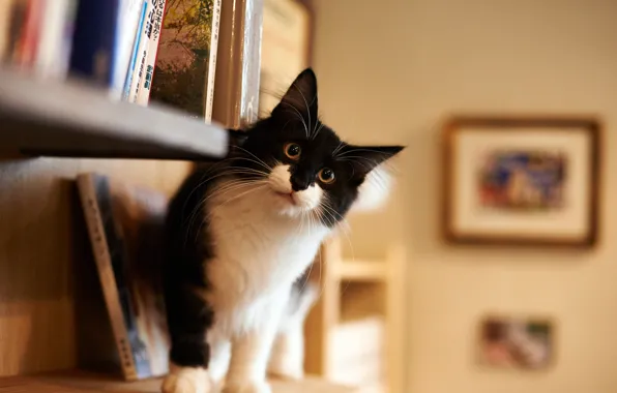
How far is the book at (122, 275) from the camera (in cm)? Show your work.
Edge pixels: (100, 173), (142, 379)
Physical span ≈ 28.7 cm
Span in pixels = √((142 - 100)² + (379 - 173)²) = 210 px
Focal length ≈ 660 px
Depth = focal length · physical span / span in pixels = 660 · 28.7 / 210 = 90.2 cm
